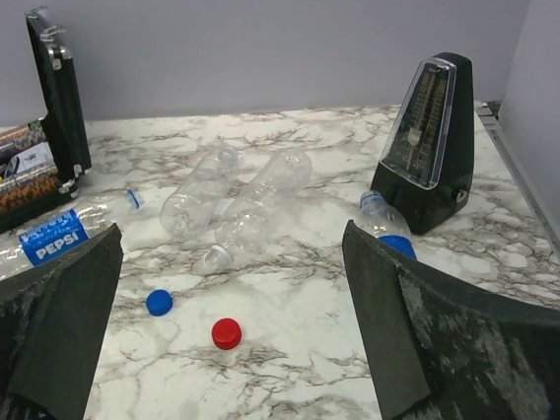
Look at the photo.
<question>Comparing the red cap @ (226,331) with the bottle @ (188,208), is it an error to call the red cap @ (226,331) the smaller one? Return JSON.</question>
<answer>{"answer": "no"}</answer>
<question>Would someone be mistaken to describe the blue cap @ (160,301) as smaller than the bottle @ (188,208)? Return JSON.</question>
<answer>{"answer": "no"}</answer>
